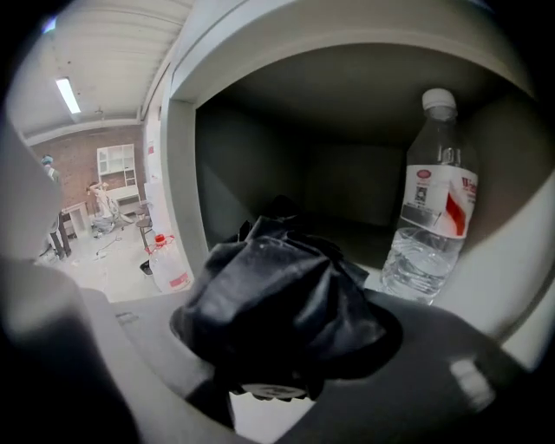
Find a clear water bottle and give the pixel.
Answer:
(429,217)

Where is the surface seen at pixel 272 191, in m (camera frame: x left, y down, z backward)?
(0.015, -0.062, -0.289)

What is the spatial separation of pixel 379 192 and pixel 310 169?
22.9cm

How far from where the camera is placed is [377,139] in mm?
228

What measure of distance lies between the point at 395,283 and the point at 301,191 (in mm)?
363

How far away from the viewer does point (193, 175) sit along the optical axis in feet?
0.36

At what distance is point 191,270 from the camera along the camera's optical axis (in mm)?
134

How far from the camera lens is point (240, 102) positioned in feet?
0.44

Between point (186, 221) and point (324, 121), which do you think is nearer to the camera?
point (186, 221)

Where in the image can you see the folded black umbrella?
[278,295]

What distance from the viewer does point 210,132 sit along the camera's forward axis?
0.14 m

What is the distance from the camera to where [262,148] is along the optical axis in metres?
0.23

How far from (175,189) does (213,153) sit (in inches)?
3.09

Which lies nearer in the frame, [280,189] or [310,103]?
[310,103]

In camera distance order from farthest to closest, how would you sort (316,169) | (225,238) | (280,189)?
(316,169) > (280,189) > (225,238)

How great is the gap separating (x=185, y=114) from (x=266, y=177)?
18.6 cm

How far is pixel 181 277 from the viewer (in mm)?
725

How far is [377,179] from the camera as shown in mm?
318

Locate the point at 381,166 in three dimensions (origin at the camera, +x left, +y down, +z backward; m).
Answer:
(-0.290, -0.148, -0.302)
